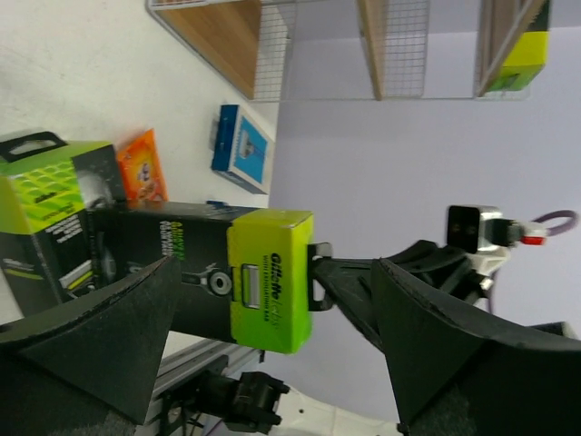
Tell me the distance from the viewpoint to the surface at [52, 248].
Around 26.6 cm.
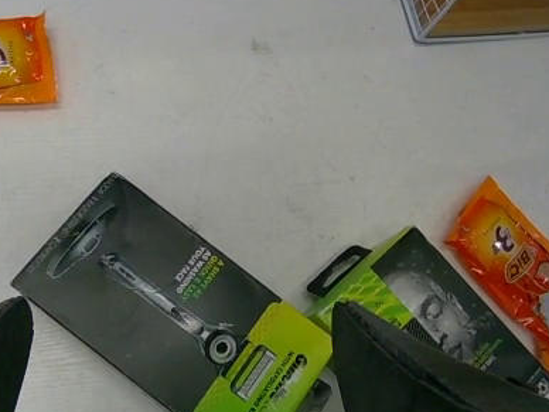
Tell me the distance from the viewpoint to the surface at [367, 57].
Around 50.1 cm.
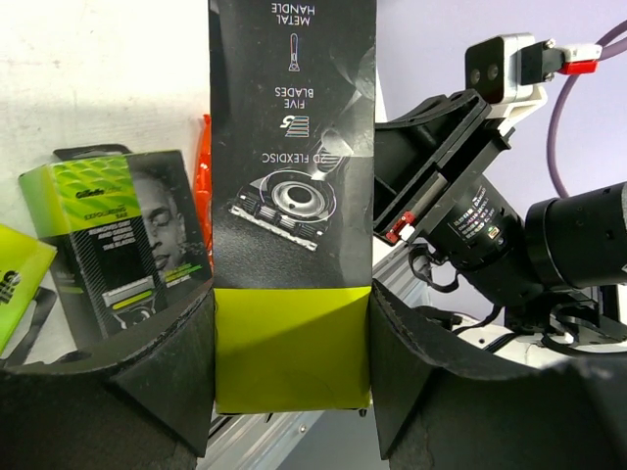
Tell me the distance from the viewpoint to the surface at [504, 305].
Around 27.6 cm.
